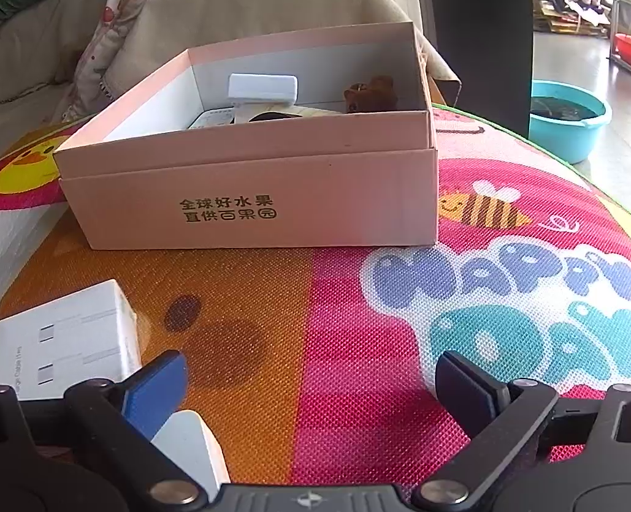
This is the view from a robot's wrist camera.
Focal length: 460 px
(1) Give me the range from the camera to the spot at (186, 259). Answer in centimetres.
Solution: 23.6 cm or so.
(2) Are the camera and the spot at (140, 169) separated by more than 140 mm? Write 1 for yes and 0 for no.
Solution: 1
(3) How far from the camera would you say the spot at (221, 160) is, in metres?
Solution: Approximately 0.203 m.
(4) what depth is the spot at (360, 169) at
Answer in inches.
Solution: Maybe 7.7 in.
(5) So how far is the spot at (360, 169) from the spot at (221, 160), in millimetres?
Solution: Roughly 63 mm.
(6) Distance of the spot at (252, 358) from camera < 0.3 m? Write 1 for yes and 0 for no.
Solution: 1
